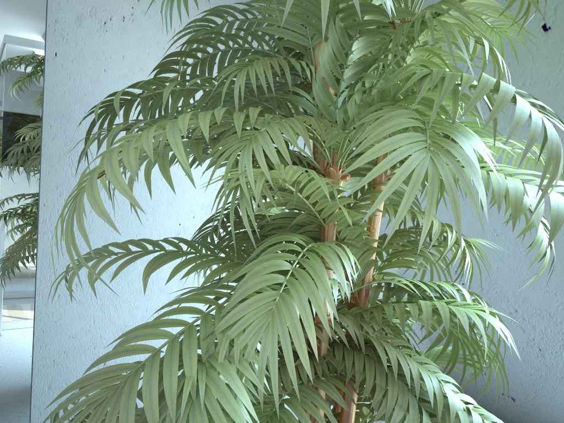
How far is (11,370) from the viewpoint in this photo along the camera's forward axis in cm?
160

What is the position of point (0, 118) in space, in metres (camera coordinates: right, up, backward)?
(-0.88, 0.29, -1.53)

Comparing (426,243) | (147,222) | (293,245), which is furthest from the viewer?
(147,222)

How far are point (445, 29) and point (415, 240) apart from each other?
0.54 m

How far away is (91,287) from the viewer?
699 mm

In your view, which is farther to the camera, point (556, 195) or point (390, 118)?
point (556, 195)

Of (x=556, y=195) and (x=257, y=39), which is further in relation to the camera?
(x=257, y=39)

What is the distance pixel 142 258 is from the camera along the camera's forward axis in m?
1.79

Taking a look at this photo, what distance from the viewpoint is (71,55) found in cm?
161

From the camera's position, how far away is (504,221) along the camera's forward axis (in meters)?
1.76

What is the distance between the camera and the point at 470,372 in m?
1.08

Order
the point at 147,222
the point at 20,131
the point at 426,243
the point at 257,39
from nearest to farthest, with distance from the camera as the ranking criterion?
1. the point at 257,39
2. the point at 426,243
3. the point at 20,131
4. the point at 147,222

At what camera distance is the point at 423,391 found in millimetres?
766

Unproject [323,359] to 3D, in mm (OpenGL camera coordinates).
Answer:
(72, -255, -842)

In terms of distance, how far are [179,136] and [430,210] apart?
0.99 ft

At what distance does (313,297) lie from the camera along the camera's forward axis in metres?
0.63

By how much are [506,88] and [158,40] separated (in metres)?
1.52

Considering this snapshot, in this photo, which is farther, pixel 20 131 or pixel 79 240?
pixel 79 240

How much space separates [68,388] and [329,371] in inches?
17.6

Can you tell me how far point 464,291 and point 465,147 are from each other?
0.42m

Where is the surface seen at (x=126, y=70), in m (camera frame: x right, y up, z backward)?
(-0.55, 0.49, -1.71)

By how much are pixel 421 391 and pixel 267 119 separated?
1.58 feet

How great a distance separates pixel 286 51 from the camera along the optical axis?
1.10 m
